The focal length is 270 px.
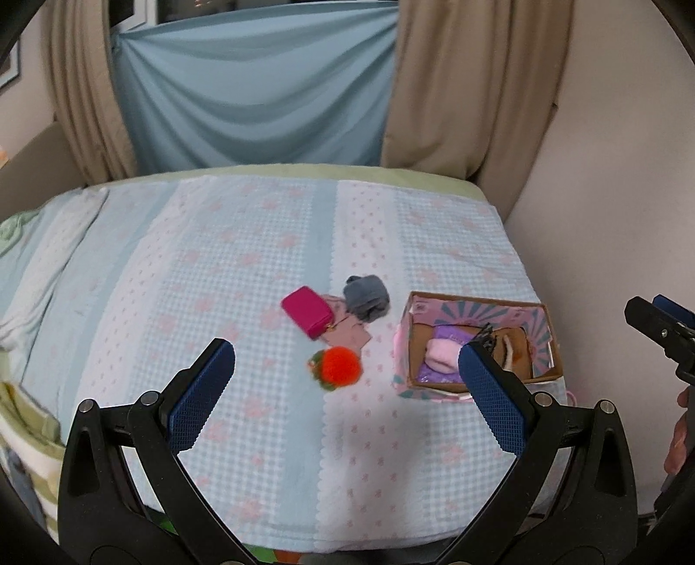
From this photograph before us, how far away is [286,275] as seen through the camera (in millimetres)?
603

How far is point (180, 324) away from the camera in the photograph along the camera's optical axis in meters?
0.501

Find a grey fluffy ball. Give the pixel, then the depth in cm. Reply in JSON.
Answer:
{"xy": [366, 294], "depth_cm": 51.4}

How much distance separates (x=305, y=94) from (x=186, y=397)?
111.4 centimetres

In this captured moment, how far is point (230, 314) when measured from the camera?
0.529m

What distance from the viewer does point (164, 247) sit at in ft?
2.069

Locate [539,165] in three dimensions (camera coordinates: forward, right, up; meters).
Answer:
(0.707, 0.677, 0.369)

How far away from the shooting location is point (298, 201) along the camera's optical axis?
765mm

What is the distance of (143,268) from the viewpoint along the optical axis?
58.0 cm

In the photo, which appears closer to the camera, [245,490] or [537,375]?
[245,490]

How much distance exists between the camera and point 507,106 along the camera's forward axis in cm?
64.1

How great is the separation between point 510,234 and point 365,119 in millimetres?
755

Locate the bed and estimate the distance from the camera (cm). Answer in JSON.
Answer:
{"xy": [243, 260], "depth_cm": 62.3}

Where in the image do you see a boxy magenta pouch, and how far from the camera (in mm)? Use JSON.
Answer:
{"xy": [306, 312], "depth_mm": 510}

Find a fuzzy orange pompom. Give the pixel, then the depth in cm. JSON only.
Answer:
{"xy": [341, 365], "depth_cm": 45.6}

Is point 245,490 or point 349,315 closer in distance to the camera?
point 245,490

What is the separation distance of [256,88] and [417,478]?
1292 millimetres

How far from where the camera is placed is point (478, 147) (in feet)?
2.570

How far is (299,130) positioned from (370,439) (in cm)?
110.9

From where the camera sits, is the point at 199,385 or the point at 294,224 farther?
the point at 294,224

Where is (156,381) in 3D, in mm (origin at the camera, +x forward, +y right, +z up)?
(410, -386, -224)
